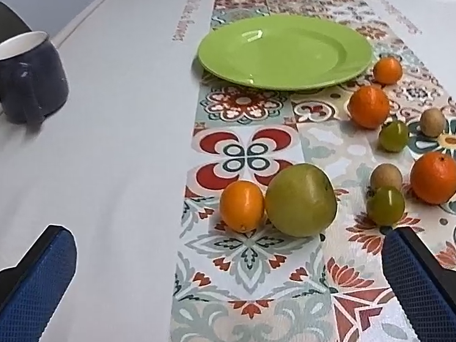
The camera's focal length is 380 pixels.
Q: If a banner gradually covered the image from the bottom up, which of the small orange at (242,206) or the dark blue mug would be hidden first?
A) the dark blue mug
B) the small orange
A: B
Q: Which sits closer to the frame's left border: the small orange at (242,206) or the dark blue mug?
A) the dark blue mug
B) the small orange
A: A
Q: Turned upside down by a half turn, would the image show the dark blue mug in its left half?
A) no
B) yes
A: A
